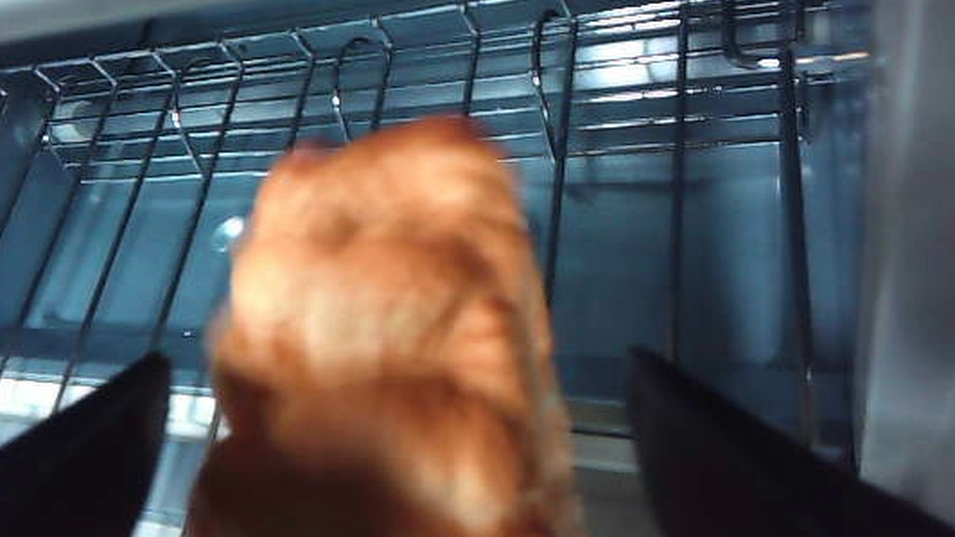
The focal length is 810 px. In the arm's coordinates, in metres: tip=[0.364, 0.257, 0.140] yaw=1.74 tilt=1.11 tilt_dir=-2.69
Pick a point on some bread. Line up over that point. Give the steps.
Bread: at (388, 476)
Going straight down, the gripper lands at: (403, 376)
Gap right in the image ≈ 0.004 m
Gap up in the image ≈ -0.019 m
Image right, in the arm's axes = (cos(yaw), sin(yaw)) = (cos(1.74), sin(1.74)) = (-0.168, 0.986)
Image up, in the arm's axes = (-sin(yaw), cos(yaw)) = (-0.986, -0.168)
Move = gap right × image right + gap up × image up = 0.004 × (-0.168, 0.986) + (-0.019) × (-0.986, -0.168) = (0.018, 0.007) m
Goal = tip + move = (0.364, 0.257) + (0.018, 0.007) = (0.382, 0.264) m
Length of the move = √(0.018² + 0.007²) = 0.019 m
Lined up already (within 0.02 m)? 0.019 < 0.02, so yes
